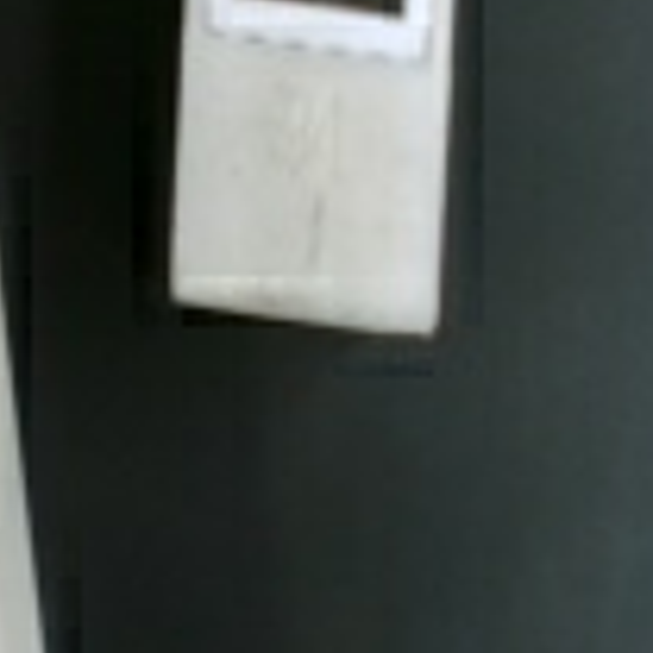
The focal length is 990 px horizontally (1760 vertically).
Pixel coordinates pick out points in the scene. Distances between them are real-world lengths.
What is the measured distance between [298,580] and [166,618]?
0.02 meters

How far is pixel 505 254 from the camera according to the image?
0.15 meters

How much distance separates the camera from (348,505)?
0.474 feet

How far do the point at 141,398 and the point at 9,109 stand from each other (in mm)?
30

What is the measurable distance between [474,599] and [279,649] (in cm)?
2.9

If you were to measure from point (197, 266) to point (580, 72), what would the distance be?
2.62 inches

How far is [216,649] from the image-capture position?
0.464 ft

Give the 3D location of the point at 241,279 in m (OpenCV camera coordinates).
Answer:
(-0.009, -0.003, 0.110)

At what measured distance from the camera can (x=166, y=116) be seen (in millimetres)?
141

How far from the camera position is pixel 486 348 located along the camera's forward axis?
0.15 meters

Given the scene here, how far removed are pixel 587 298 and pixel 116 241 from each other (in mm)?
68

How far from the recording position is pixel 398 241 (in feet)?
0.37

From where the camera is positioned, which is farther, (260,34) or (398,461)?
(398,461)

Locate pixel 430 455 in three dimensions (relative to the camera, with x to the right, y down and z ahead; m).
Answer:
(0.015, 0.011, 0.147)

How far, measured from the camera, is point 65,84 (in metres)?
0.14

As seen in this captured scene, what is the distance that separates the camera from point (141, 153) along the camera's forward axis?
0.14 m

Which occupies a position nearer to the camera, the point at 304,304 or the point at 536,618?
the point at 304,304

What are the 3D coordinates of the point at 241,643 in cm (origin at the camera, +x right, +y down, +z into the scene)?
(-1.2, 2.6, 14.2)

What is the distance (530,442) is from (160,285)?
55 millimetres

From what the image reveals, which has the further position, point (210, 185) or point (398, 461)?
point (398, 461)

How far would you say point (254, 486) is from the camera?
0.14m
